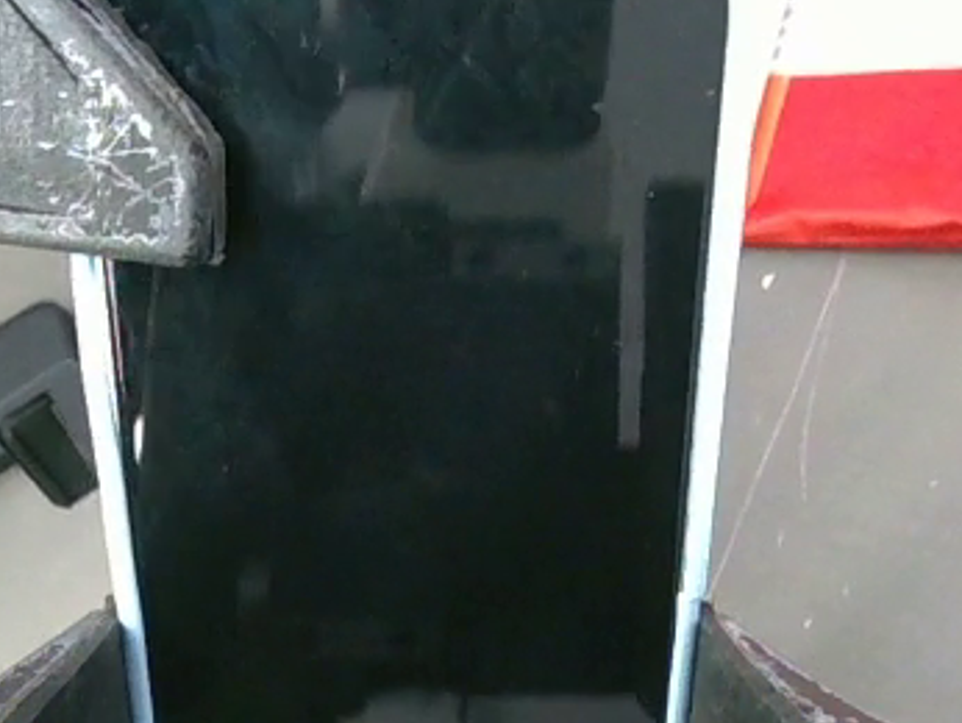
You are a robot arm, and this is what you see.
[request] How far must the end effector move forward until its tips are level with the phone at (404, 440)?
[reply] 8 millimeters
